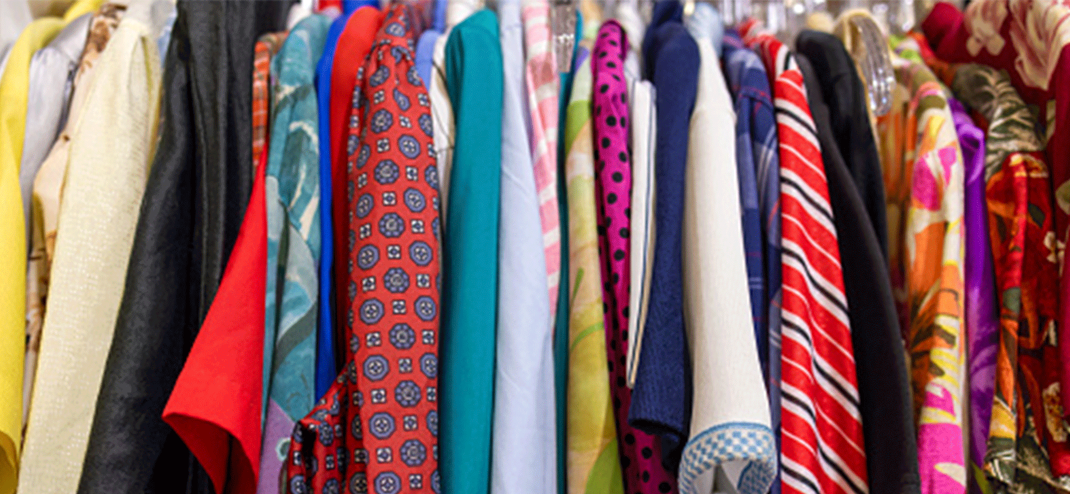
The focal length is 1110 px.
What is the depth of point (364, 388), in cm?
87.2
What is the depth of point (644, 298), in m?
0.929
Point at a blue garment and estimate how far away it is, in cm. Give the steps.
Position in the image: (326, 217)
Edge pixels: (319, 397), (335, 18)
Size in pixels = √((335 - 319)² + (397 - 18)²) = 379 px
Actual size ≈ 33.1 cm
Distance = focal length · actual size / size in pixels = 1110 · 33.1 / 379 = 96.9 cm
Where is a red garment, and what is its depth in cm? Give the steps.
Position in the image: (340, 131)
Edge pixels: (340, 366), (356, 10)
Size in pixels = √((356 - 340)² + (366 - 10)²) = 356 px
Actual size ≈ 32.6 cm
Distance = focal length · actual size / size in pixels = 1110 · 32.6 / 356 = 101.6 cm
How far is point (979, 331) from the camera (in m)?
0.992
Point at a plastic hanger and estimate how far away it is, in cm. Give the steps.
Position in the image: (869, 56)
Edge pixels: (853, 10), (887, 111)
Size in pixels = √((887 - 853)² + (111 - 10)²) = 107 px
Actual size ≈ 10.6 cm
Distance = focal length · actual size / size in pixels = 1110 · 10.6 / 107 = 110.0 cm
